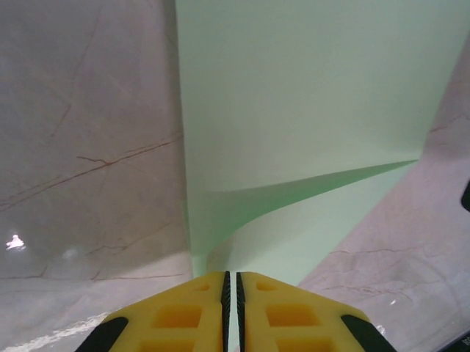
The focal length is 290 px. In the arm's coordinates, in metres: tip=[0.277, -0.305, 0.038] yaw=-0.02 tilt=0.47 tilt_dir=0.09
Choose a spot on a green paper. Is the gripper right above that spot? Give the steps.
Green paper: at (311, 97)
Where the gripper would land: (209, 252)
Error right in the image: about 0.039 m
Error up in the image: about 0.054 m
Image right, in the arm's axes = (cos(yaw), sin(yaw)) = (cos(-0.02), sin(-0.02)) = (1.000, -0.020)
Image up, in the arm's axes = (-sin(yaw), cos(yaw)) = (0.020, 1.000)
Move = error right * image right + error up * image up = 0.039 * (1.000, -0.020) + 0.054 * (0.020, 1.000) = (0.040, 0.053) m
New position = tip + move = (0.277, -0.305) + (0.040, 0.053) = (0.317, -0.252) m
Length of the move = sqrt(0.040^2 + 0.053^2) = 0.066 m
Lined up (within 0.02 m)? 0.066 >= 0.02, so no
